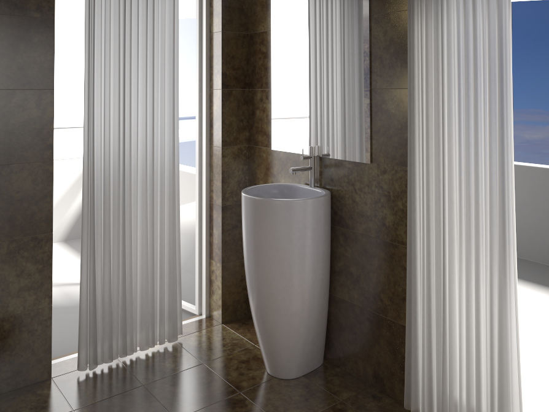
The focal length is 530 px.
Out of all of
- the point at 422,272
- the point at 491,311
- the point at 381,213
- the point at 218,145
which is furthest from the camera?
the point at 218,145

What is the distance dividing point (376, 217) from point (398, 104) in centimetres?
56

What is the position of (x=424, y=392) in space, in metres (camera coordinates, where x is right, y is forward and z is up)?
(0.63, 2.53, -0.76)

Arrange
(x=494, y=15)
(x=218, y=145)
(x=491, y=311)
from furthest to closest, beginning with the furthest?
1. (x=218, y=145)
2. (x=491, y=311)
3. (x=494, y=15)

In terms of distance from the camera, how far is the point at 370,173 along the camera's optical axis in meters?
2.63

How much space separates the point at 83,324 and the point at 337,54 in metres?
1.87

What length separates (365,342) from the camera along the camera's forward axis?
2.83 meters

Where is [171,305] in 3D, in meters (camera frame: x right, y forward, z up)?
(-0.57, 3.16, -0.53)

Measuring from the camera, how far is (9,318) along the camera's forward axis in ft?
8.82

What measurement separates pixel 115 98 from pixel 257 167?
39.6 inches

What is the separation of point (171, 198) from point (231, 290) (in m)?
0.77

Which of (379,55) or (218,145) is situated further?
(218,145)

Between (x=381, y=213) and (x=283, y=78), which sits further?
(x=283, y=78)

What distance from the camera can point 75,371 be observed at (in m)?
2.94

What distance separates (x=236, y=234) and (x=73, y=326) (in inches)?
44.7

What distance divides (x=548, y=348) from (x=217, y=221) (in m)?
2.00

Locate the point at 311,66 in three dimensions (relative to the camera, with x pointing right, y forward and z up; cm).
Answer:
(20, 282, 75)

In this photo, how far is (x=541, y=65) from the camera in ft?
47.9

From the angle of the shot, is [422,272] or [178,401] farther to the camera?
[178,401]

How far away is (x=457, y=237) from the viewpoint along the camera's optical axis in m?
2.31

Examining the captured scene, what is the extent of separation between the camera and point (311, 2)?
2.74 metres

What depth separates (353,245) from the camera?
9.17 feet

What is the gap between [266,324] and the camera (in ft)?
9.16
